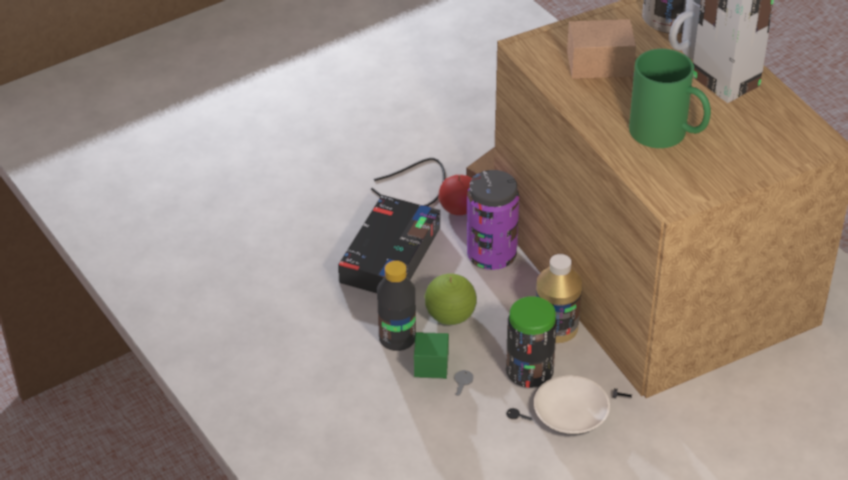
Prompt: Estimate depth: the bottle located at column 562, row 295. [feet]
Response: I'd say 8.1 feet.

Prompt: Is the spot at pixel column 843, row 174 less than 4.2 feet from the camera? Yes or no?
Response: No

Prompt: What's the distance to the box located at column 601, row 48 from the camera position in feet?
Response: It's roughly 7.9 feet from the lens.

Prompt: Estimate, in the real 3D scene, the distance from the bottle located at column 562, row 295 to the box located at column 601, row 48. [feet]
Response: roughly 1.2 feet

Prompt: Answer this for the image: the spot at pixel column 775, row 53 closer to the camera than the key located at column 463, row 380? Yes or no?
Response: No

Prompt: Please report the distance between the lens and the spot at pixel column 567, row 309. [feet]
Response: Looks like 8.1 feet.

